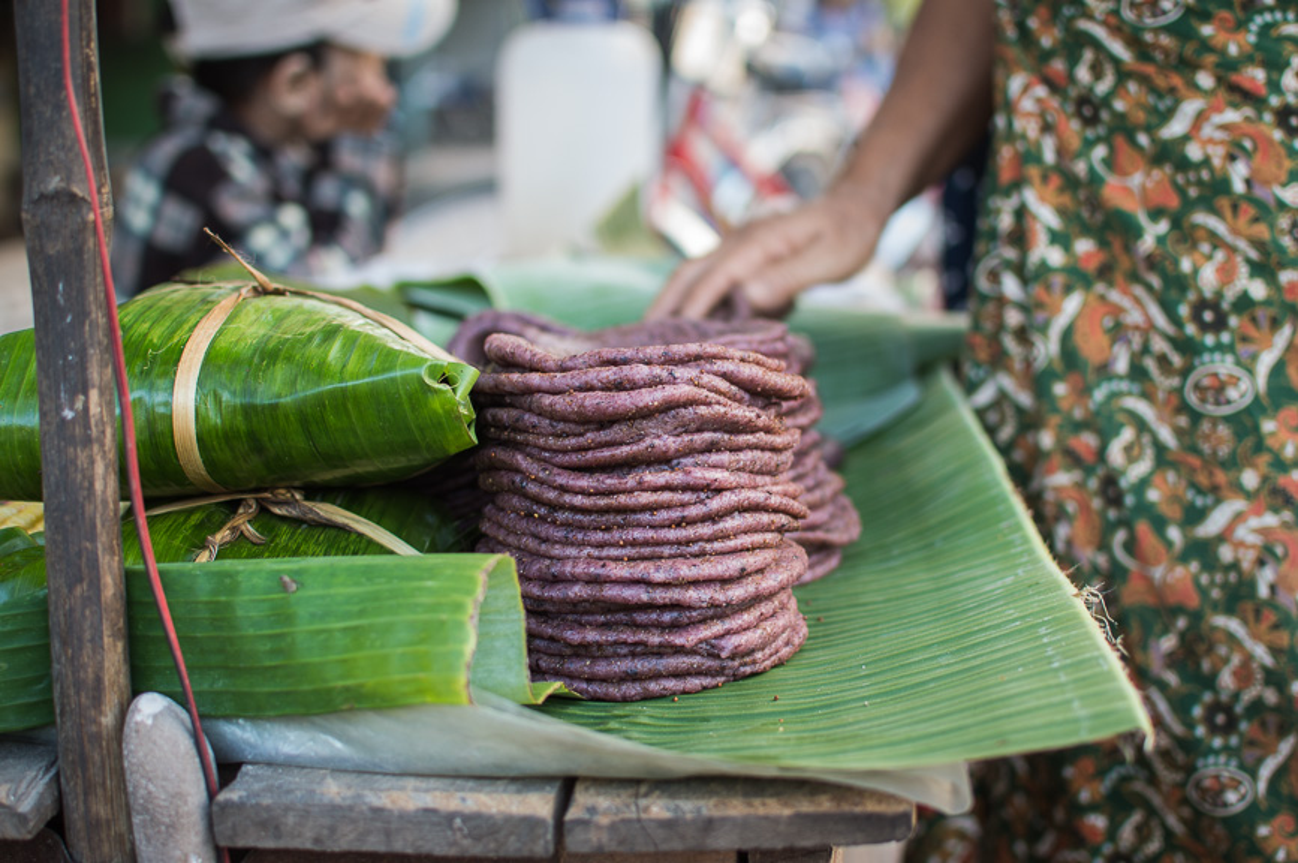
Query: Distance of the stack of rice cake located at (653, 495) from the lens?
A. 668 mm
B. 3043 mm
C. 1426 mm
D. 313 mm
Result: A.
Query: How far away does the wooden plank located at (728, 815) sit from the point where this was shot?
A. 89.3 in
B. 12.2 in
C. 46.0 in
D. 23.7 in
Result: D.
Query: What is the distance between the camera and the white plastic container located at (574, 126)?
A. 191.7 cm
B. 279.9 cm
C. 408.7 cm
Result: A.
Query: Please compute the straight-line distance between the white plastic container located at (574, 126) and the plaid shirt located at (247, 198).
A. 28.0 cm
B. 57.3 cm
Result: B.
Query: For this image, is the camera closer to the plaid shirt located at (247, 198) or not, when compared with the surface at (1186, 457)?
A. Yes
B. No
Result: B.
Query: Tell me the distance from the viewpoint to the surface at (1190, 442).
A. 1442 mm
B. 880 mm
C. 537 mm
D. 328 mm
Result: B.
